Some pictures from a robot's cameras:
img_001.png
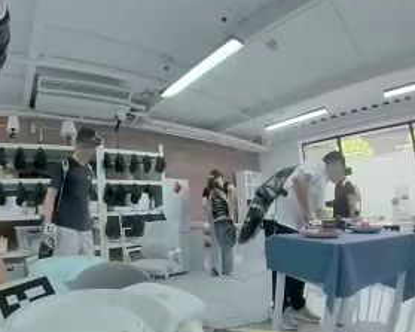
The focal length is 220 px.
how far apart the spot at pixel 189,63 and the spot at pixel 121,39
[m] Estimated: 1.01 metres.
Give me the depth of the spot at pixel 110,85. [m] Its depth is about 2.90 metres.
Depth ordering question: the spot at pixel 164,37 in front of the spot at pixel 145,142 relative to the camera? yes
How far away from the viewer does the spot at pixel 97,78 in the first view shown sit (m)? Its depth is about 2.75 metres.
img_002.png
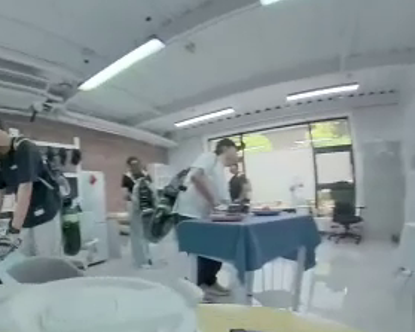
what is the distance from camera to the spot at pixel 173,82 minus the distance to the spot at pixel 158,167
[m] Just about -1.80 metres.
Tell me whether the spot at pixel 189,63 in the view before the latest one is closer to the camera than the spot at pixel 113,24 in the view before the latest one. no
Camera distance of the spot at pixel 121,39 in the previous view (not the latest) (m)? Approximately 2.37 metres.
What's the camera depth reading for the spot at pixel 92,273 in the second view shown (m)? The camera is 2.47 metres from the spot at pixel 92,273 in the second view shown.
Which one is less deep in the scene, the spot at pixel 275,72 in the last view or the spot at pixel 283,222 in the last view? The spot at pixel 283,222 in the last view is closer to the camera.
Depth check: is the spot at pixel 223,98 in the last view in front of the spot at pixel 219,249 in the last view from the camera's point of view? no
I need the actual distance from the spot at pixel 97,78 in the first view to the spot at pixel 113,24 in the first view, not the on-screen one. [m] About 0.86 metres.
